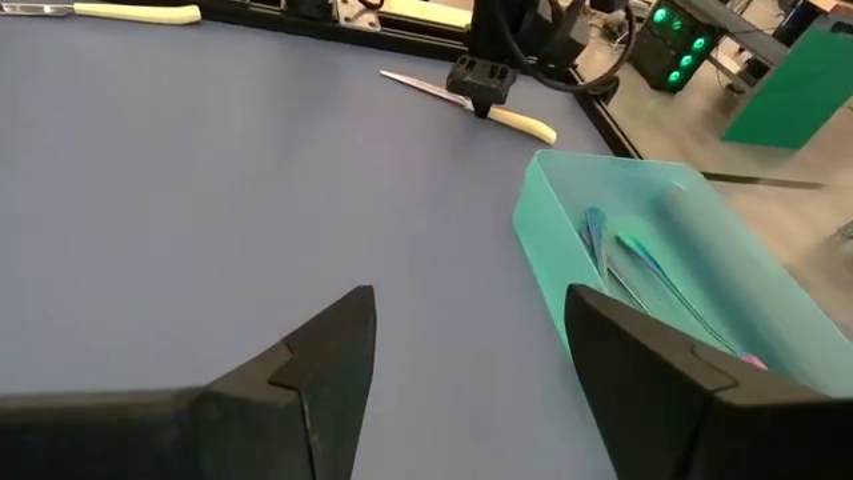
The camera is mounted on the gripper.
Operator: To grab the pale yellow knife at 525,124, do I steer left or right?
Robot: Right.
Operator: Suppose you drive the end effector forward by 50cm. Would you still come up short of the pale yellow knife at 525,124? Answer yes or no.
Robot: No.
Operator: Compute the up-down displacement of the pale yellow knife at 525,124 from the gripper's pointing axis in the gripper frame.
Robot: Up by 0.3cm.
